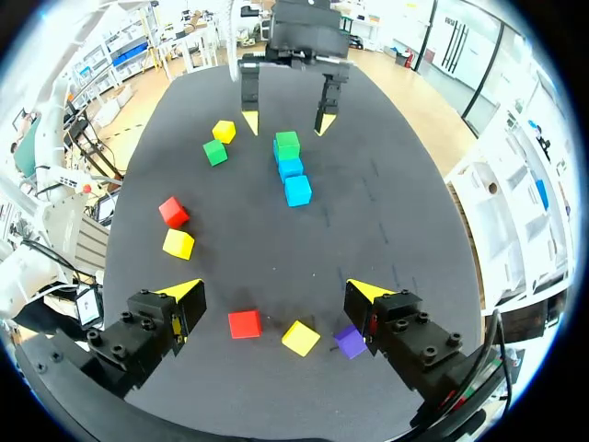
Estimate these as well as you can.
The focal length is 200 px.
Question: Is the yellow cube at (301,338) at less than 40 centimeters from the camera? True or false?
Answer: true

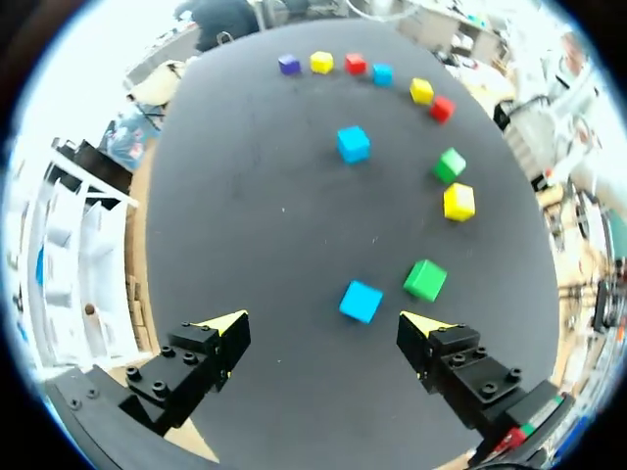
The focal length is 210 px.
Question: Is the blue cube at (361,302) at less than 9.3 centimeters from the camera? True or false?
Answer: false

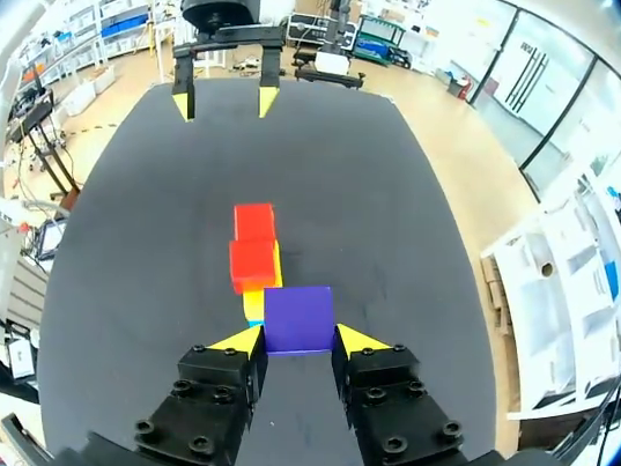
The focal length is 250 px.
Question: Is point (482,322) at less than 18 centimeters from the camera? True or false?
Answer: false

